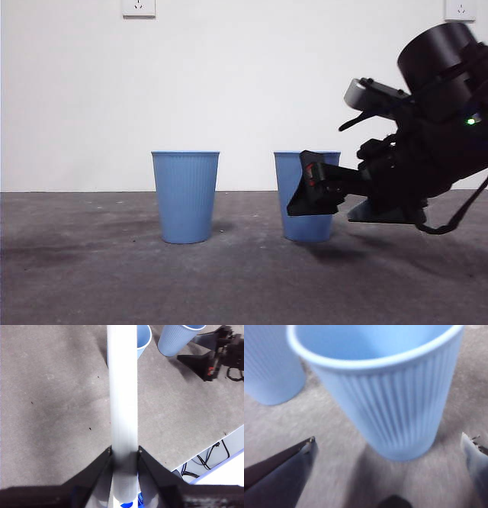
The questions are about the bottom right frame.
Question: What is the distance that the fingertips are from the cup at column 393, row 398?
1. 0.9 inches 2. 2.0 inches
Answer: 2

